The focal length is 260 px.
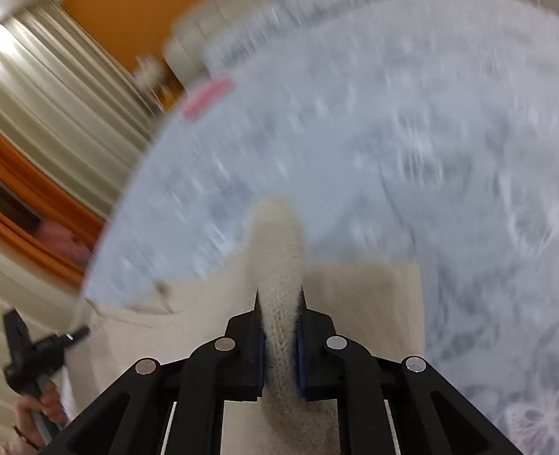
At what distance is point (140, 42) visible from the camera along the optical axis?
155.0 centimetres

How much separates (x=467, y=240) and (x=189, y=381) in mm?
219

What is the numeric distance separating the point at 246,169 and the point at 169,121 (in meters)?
1.081

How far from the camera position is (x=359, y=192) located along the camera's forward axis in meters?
0.270

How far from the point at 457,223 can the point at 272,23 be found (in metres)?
1.401

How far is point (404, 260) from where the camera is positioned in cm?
19.9

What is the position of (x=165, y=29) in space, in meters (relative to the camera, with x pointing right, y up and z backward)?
(-0.930, 1.611, -1.477)

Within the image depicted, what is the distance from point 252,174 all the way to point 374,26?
25.47 inches

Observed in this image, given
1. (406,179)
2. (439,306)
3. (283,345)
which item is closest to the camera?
(283,345)

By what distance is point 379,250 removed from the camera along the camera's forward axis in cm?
22.1

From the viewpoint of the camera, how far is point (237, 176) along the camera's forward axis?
0.440 meters

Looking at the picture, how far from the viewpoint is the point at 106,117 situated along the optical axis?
59.45 inches

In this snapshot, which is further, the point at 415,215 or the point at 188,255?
the point at 188,255

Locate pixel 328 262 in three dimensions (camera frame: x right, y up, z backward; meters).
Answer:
(0.045, -0.032, -0.234)

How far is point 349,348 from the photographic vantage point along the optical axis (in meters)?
0.076

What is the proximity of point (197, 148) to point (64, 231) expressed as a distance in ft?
3.921

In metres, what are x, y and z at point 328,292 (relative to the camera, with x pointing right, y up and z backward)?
(0.042, -0.055, -0.210)

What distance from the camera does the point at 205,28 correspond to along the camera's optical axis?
1.313 m

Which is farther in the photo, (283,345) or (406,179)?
(406,179)

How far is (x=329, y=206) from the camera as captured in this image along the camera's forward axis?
28.3cm

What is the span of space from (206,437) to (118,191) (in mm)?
1841

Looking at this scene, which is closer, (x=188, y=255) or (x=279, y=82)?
(x=188, y=255)

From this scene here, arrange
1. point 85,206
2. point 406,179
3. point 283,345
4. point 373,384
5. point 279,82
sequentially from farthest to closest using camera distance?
point 85,206 → point 279,82 → point 406,179 → point 283,345 → point 373,384
